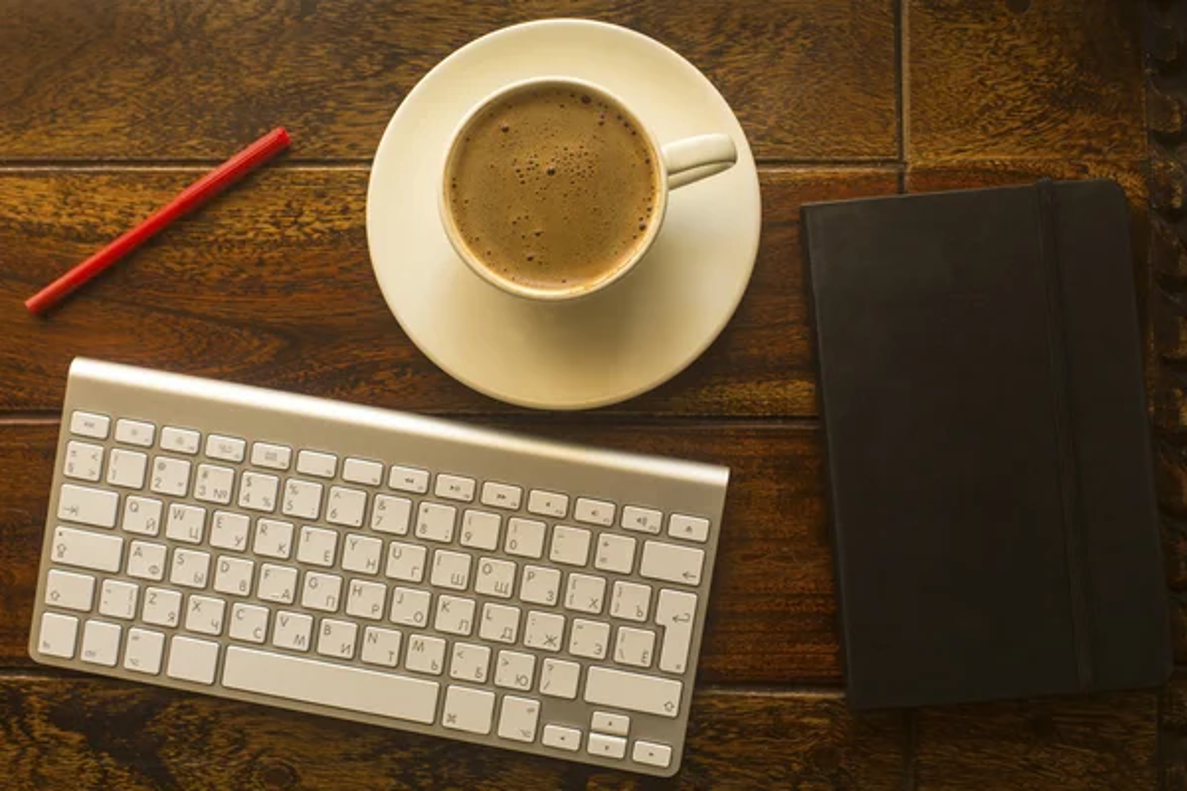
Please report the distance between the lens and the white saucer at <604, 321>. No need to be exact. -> 0.70 metres
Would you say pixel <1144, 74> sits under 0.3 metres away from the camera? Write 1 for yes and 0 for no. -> 0
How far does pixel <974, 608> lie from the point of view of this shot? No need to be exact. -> 0.71 metres
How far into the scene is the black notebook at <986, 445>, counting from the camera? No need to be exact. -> 0.71 metres
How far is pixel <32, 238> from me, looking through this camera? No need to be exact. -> 0.74 metres
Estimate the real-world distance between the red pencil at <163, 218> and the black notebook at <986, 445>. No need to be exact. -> 0.36 metres
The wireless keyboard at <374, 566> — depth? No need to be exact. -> 0.72 metres
